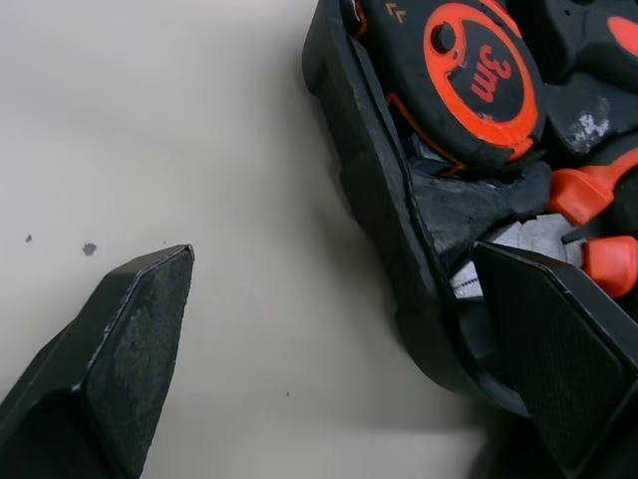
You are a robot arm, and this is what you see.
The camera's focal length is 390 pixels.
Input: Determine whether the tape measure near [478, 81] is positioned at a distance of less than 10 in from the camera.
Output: yep
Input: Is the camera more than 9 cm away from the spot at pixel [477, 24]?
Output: yep
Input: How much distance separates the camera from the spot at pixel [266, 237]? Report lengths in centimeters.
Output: 11.5 cm
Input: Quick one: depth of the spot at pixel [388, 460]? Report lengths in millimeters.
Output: 112 mm
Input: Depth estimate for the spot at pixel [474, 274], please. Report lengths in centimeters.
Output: 11.0 cm
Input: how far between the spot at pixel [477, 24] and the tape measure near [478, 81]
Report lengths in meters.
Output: 0.021 m
